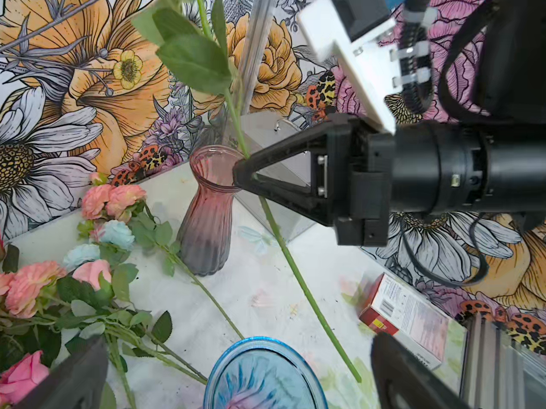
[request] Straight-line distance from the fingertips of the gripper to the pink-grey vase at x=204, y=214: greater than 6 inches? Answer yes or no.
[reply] Yes.
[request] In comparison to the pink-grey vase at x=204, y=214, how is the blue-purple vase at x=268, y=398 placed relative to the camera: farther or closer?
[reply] closer
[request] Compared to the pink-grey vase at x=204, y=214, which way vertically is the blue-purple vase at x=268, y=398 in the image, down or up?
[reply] down
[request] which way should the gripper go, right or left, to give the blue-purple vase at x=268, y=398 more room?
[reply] left
